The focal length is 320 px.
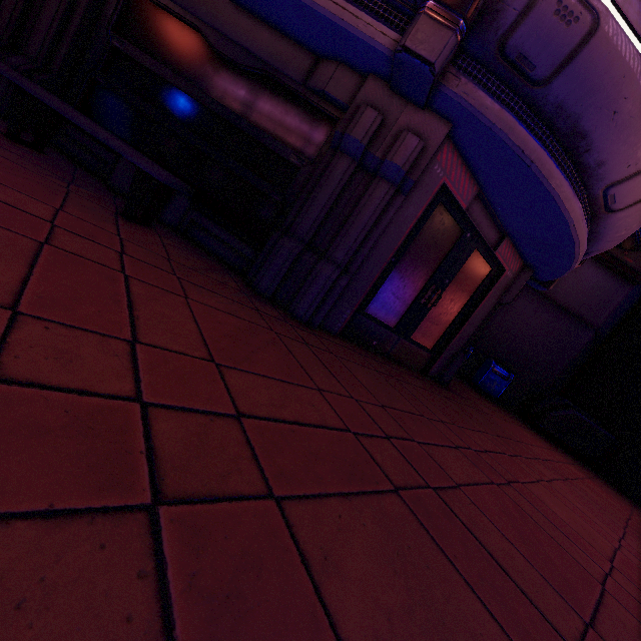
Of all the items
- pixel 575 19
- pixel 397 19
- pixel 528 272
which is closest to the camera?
pixel 575 19

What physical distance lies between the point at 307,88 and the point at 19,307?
4348 millimetres

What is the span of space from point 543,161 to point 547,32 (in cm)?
115

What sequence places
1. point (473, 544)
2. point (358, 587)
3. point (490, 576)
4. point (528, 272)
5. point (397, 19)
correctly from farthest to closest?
point (528, 272), point (397, 19), point (473, 544), point (490, 576), point (358, 587)

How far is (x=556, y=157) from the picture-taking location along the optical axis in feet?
12.3

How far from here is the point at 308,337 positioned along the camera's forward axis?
3.70 metres

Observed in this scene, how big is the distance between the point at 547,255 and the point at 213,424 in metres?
6.10

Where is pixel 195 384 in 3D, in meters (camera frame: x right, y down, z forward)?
(-0.60, 0.31, 1.55)

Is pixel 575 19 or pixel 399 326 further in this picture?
pixel 399 326

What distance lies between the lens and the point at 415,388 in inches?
189

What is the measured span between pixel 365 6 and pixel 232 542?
4.77 m

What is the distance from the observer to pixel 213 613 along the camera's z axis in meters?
0.77

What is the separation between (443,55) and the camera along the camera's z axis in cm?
308

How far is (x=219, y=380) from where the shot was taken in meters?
1.71

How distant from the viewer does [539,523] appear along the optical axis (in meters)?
2.73

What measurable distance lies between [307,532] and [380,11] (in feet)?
15.4

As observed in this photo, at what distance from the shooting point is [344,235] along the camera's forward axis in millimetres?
4090

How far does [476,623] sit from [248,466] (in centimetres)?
108

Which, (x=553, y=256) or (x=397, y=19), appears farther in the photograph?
(x=553, y=256)

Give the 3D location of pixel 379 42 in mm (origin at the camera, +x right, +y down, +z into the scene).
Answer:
(611, -2900, 3344)

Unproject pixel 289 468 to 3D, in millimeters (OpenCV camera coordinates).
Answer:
(-135, 651, 1412)

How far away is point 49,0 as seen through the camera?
167 inches
